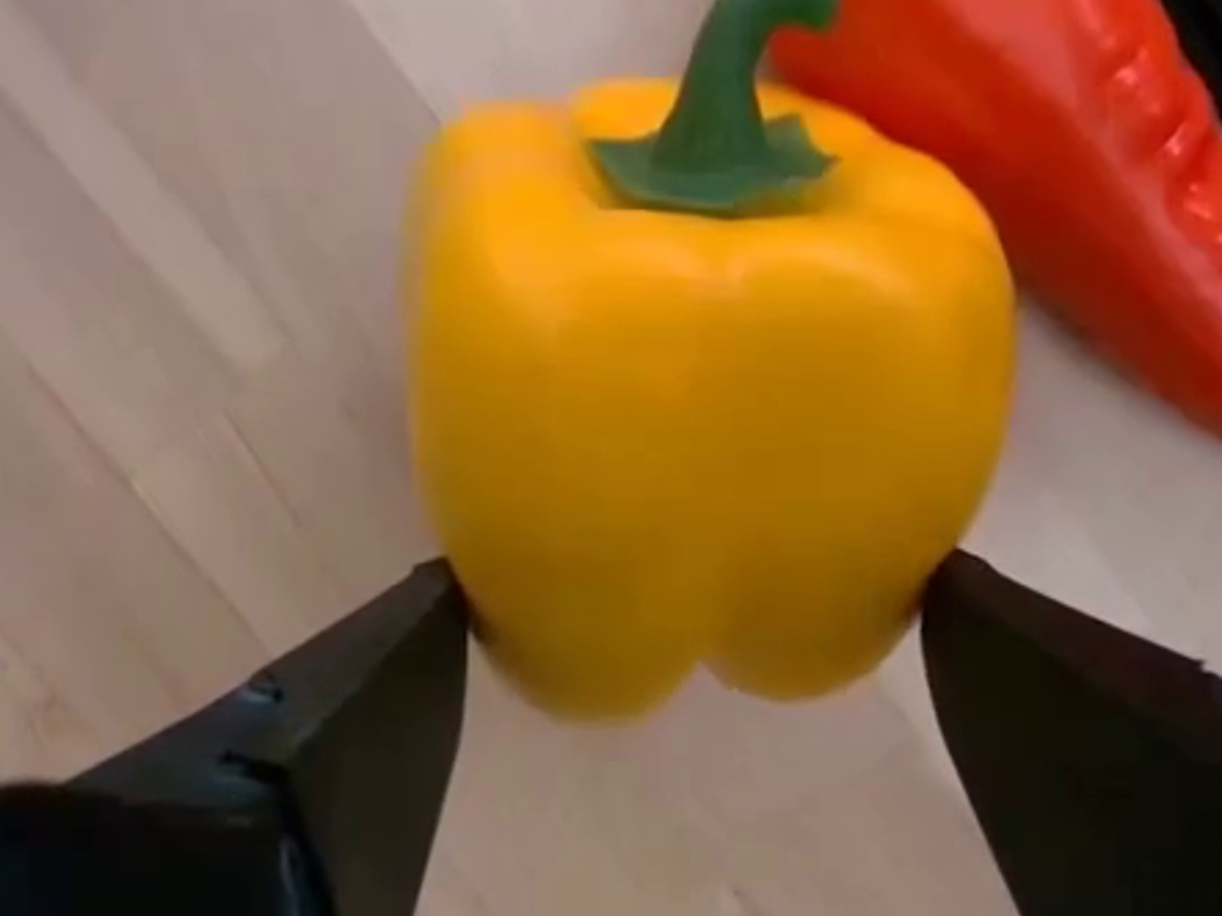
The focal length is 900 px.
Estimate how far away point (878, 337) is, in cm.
8.8
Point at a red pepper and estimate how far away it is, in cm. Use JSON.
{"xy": [1008, 64], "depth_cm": 11.0}
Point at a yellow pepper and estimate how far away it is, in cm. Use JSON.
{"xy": [715, 282], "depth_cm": 8.6}
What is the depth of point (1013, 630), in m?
0.084
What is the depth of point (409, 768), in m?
0.084
